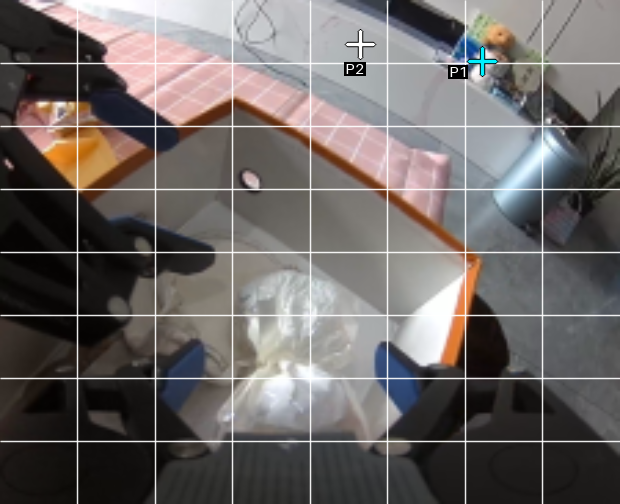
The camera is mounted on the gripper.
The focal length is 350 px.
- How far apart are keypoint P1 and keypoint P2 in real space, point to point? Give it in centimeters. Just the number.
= 51.0
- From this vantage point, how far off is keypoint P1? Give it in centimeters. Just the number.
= 115.9
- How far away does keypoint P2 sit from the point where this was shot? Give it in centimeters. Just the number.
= 121.9
